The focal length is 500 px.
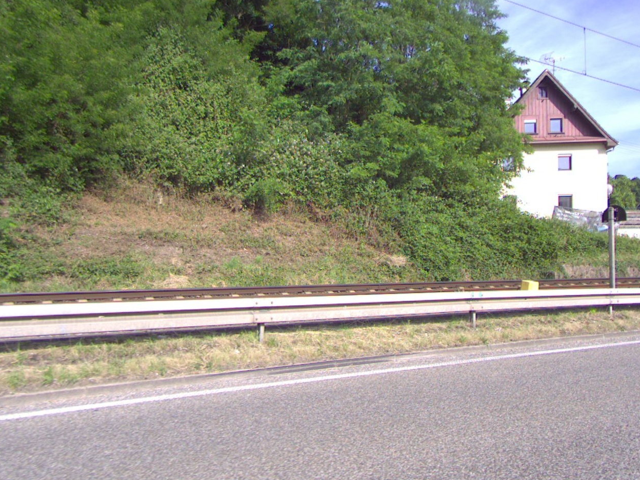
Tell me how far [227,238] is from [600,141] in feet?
105

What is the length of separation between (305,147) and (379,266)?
5808mm

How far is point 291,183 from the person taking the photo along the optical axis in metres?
19.8

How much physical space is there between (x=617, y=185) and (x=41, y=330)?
229ft

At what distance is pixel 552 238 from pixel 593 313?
11.0m

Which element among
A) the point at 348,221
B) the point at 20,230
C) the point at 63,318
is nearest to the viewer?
the point at 63,318

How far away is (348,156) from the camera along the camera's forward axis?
20.1 metres

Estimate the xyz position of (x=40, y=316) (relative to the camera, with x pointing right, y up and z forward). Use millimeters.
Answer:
(-2857, -751, 4945)

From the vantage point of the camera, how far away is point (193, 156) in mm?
17925

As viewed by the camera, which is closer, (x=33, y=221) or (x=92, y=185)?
(x=33, y=221)

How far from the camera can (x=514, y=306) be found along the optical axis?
9.71 metres

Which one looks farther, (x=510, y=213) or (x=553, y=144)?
(x=553, y=144)

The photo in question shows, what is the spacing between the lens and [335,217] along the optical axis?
19.1 metres

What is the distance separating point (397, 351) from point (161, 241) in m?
9.38

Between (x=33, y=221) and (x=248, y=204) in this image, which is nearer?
(x=33, y=221)

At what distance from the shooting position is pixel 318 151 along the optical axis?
20.3 m

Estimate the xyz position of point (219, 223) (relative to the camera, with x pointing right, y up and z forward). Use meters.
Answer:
(-3.35, 0.52, 16.63)

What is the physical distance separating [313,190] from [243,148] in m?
3.11

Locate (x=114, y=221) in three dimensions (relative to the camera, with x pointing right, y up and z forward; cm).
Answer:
(-605, 53, 1446)

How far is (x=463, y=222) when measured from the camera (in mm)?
20571

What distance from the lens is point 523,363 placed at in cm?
670

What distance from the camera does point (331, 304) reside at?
706 cm

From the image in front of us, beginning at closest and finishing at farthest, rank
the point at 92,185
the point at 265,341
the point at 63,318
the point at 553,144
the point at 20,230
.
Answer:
1. the point at 63,318
2. the point at 265,341
3. the point at 20,230
4. the point at 92,185
5. the point at 553,144
